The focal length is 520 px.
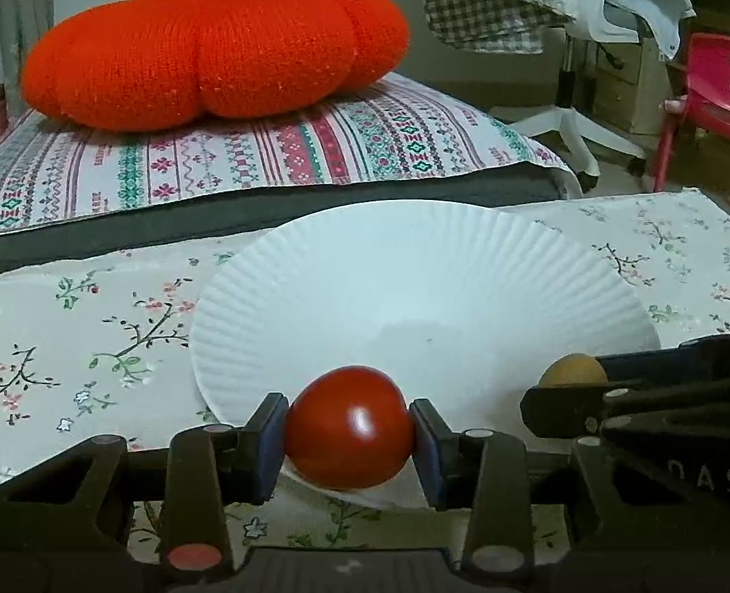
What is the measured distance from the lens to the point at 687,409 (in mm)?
98

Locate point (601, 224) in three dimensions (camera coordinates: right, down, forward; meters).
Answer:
(0.197, -0.059, 0.394)

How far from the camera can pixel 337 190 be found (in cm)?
36.6

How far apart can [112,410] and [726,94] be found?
137.7 centimetres

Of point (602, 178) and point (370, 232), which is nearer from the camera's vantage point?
point (370, 232)

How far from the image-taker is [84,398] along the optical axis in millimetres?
220

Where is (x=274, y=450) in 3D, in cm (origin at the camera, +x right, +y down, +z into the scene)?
(-2.2, 3.8, 12.3)

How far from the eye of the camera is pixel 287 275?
26.8 centimetres

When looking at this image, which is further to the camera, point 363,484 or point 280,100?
point 280,100

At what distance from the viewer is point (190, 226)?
0.336 m

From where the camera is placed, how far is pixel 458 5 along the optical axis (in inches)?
42.71

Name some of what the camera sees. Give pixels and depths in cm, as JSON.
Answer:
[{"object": "round red tomato", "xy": [347, 429], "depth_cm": 13.0}]

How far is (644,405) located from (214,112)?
34.6 centimetres

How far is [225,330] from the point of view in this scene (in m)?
0.222

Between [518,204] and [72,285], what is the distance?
1.148 feet

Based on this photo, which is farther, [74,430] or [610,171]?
[610,171]

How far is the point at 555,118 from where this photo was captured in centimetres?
135.6

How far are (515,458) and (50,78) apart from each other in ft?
1.372
